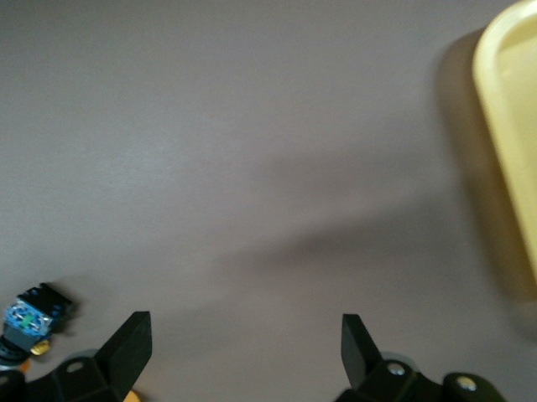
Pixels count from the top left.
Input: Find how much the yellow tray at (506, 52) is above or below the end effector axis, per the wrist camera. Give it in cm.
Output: up 16.1 centimetres
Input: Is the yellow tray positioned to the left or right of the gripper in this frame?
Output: right
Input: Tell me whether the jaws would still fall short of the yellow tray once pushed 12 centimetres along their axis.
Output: no
